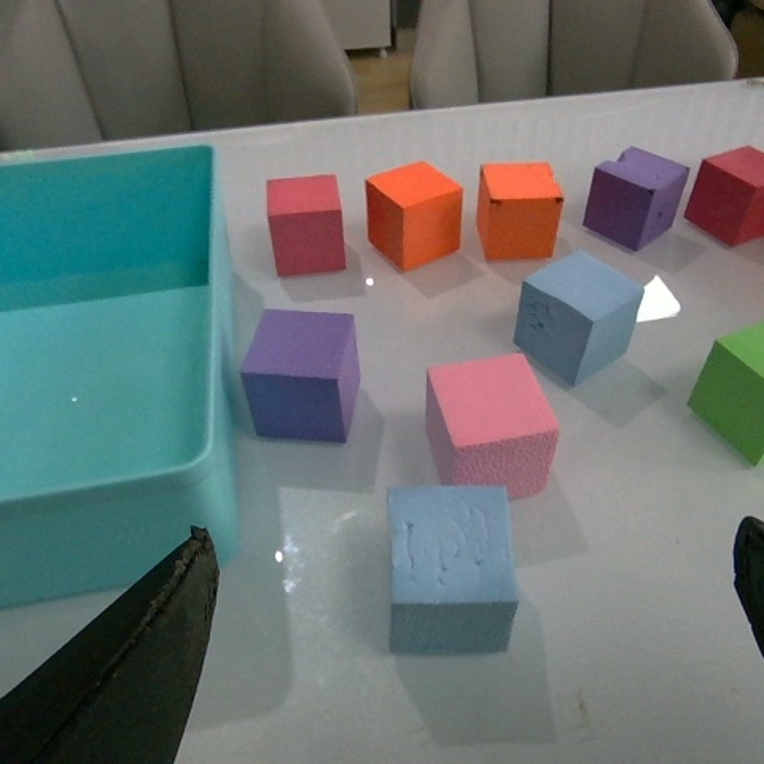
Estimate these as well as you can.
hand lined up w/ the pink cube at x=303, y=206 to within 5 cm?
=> no
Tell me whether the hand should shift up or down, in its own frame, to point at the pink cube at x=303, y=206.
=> down
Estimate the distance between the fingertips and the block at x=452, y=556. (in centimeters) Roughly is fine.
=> 19 cm
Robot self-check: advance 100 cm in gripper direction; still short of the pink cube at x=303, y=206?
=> no
